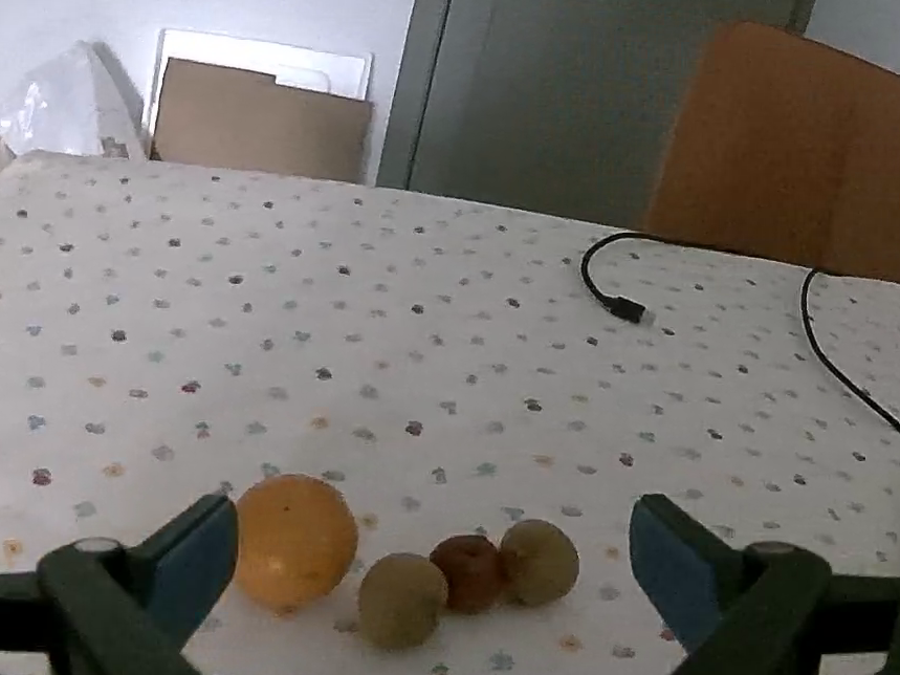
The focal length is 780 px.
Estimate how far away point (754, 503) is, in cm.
30.4
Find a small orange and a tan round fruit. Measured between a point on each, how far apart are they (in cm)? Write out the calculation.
Small orange: at (298, 532), depth ≈ 21.0 cm
Tan round fruit: at (402, 594), depth ≈ 21.1 cm
Difference in the image plane ≈ 3.4 cm
Depth difference = 21.1 - 21.0 = 0.1 cm
Distance = √(difference in the image plane² + depth difference²) = √(3.4² + 0.1²) = 3.4 cm
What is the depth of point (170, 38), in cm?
149.3
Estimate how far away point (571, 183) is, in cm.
175.4
